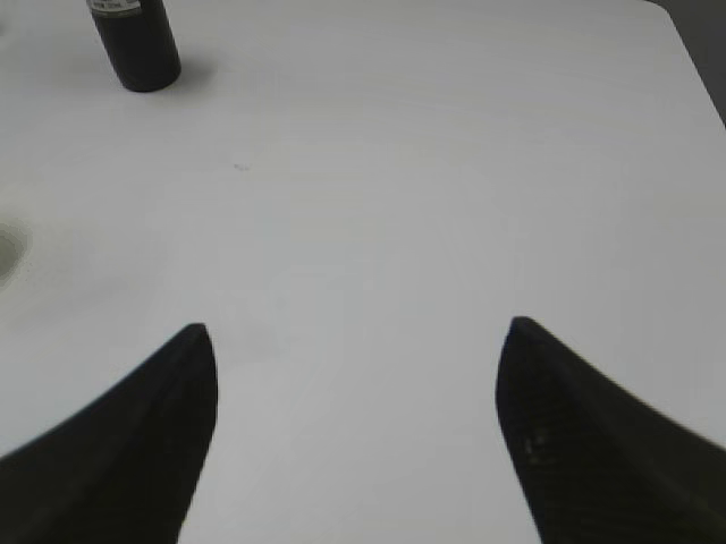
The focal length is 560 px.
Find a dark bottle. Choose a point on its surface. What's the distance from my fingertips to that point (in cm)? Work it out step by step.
Where the fingertips would meet: pixel (360, 368), depth ≈ 12.1 cm
Dark bottle: pixel (137, 43), depth ≈ 47.1 cm
Forward = object depth - fingertip depth = 47.1 - 12.1 = 35.0 cm
Right of the fingertips ≈ -19.0 cm
Down from the fingertips ≈ -20.0 cm
Straight-line distance = sqrt(forward^2 + right^2 + down^2) = sqrt(35.0^2 + (-19.0)^2 + (-20.0)^2) = 44.6 cm
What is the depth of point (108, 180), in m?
0.441
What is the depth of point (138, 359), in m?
0.345
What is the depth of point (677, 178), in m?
0.435
